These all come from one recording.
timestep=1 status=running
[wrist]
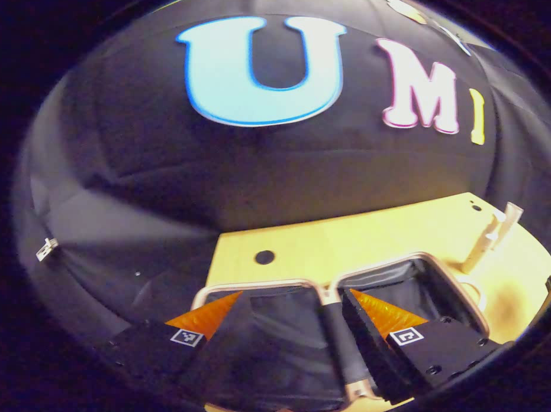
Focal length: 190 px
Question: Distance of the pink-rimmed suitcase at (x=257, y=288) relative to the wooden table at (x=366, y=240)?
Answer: Around 30.9 cm.

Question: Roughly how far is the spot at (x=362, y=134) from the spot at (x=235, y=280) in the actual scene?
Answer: Around 45.7 cm.

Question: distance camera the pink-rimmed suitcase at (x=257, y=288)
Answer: Around 30.2 cm.

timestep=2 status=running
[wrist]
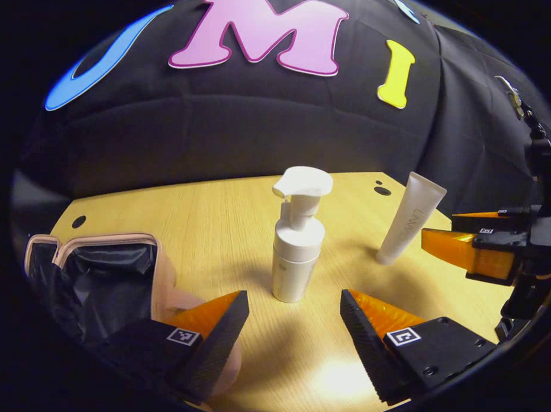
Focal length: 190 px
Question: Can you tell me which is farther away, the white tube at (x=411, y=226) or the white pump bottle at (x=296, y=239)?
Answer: The white tube.

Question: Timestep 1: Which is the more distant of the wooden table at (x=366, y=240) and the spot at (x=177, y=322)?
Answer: The wooden table at (x=366, y=240).

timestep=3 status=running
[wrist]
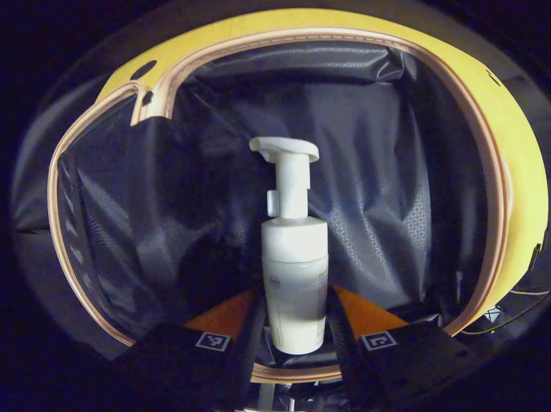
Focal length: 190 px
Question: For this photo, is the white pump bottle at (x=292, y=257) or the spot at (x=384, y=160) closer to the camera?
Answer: The white pump bottle at (x=292, y=257).

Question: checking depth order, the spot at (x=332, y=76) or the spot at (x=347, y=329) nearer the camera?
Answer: The spot at (x=347, y=329).

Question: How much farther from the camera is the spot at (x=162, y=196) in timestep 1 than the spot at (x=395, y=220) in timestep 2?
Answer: 16.4 cm.

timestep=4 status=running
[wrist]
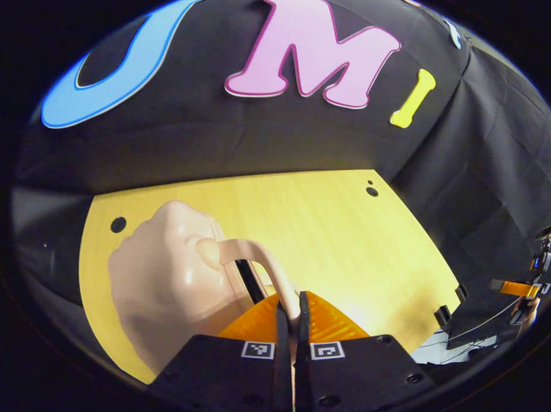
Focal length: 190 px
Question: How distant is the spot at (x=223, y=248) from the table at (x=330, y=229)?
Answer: Around 42.1 cm.

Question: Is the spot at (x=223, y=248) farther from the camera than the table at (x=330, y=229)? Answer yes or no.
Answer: No.

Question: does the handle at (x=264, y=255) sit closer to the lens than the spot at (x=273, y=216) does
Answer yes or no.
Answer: Yes.

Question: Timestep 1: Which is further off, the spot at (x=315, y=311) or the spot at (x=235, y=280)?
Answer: The spot at (x=235, y=280).

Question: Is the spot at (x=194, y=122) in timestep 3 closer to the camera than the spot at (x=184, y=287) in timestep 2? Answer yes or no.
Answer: Yes.

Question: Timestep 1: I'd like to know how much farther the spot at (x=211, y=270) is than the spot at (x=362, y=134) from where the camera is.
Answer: Around 8.4 cm.

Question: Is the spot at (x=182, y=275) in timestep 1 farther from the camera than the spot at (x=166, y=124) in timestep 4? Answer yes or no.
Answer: Yes.

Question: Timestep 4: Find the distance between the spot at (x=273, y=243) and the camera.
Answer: Around 45.6 cm.

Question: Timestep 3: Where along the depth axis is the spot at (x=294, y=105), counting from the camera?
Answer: Around 12.9 cm.

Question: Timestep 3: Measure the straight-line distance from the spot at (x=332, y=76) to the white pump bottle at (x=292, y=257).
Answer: Around 16.0 cm.

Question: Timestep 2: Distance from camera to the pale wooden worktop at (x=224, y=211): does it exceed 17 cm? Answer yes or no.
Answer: Yes.

